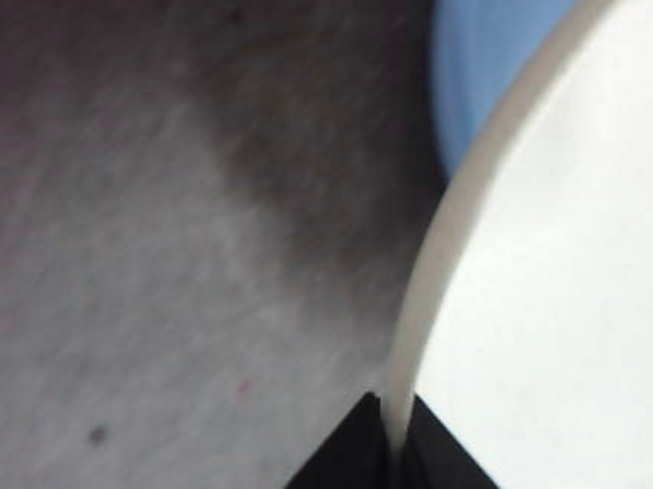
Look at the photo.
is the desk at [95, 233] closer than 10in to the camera yes
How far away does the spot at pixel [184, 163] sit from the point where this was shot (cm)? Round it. 20cm
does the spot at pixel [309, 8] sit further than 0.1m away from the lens yes
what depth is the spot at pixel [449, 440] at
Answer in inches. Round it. 4in
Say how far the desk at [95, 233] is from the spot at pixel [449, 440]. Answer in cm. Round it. 13cm
